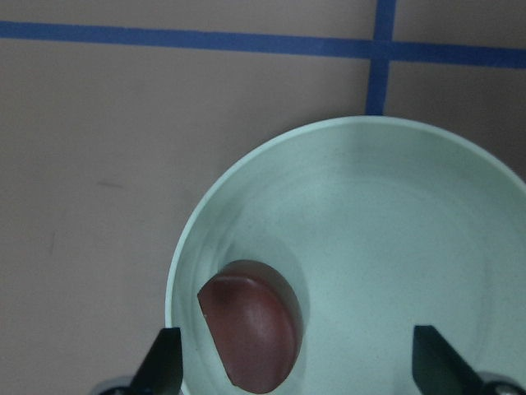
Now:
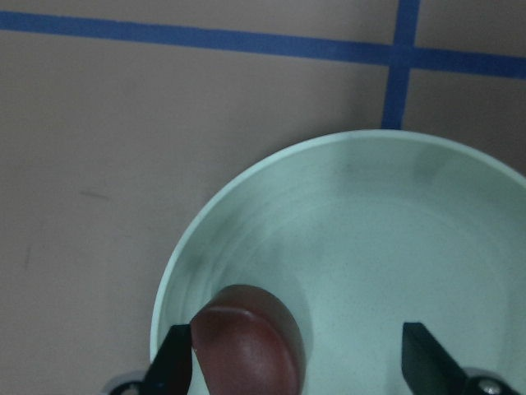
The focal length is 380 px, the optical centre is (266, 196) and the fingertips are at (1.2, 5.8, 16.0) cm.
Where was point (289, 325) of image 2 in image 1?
[288, 293]
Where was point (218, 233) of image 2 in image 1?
[222, 214]
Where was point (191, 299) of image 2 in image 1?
[199, 273]
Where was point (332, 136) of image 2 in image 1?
[324, 122]
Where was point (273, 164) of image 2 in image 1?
[270, 149]
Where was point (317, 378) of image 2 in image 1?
[315, 341]
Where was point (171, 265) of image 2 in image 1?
[181, 243]
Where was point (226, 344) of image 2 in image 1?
[232, 308]
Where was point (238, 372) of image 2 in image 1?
[243, 331]
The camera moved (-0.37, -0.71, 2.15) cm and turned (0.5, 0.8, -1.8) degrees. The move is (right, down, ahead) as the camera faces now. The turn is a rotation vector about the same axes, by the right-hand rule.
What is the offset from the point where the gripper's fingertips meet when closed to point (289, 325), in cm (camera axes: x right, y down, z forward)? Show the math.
Match in image 1: (288, 293)
Lens distortion: small
Without the rotation = (288, 293) rotated by (-0.5, -0.8, 1.8) degrees = (280, 297)
Shift in y = 297 - 325 = -28 px
Pixels from centre = 297 - 196 = 101 px
Depth = (focal length * move down - pixels from centre * move ahead) / shift = (380 * (-0.71) - 101 * 2.15) / (-28) = (-269.8 - 217.15) / (-28) = -486.95 / (-28) = 17.4 cm
Right of the camera = (x - centre x) * depth / focal length = (289 - 266) * 17.4 / 380 = 1.1 cm
Down from the camera = (y - centre y) * depth / focal length = (325 - 196) * 17.4 / 380 = 5.9 cm
From the fingertips = (right, down, depth) - fingertips = (1.1, 5.9, 17.4) - (1.2, 5.8, 16.0) = (-0.1, 0.1, 1.4) cm
If I closed now, would that point be between the fingertips? maybe
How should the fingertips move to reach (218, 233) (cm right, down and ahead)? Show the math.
Match in image 1: (222, 214)
Lens distortion: small
Without the rotation = (222, 214) rotated by (-0.5, -0.8, 1.8) degrees = (216, 216)
Shift in y = 216 - 233 = -17 px
Pixels from centre = 216 - 196 = 20 px
Depth = (focal length * move down - pixels from centre * move ahead) / shift = (380 * (-0.71) - 20 * 2.15) / (-17) = (-269.8 - 43) / (-17) = -312.8 / (-17) = 18.4 cm
Right of the camera = (x - centre x) * depth / focal length = (218 - 266) * 18.4 / 380 = -2.3 cm
Down from the camera = (y - centre y) * depth / focal length = (233 - 196) * 18.4 / 380 = 1.8 cm
From the fingertips = (right, down, depth) - fingertips = (-2.3, 1.8, 18.4) - (1.2, 5.8, 16.0) = (-3.5, -4.0, 2.4) cm
If I closed now, would that point be between the fingertips? no
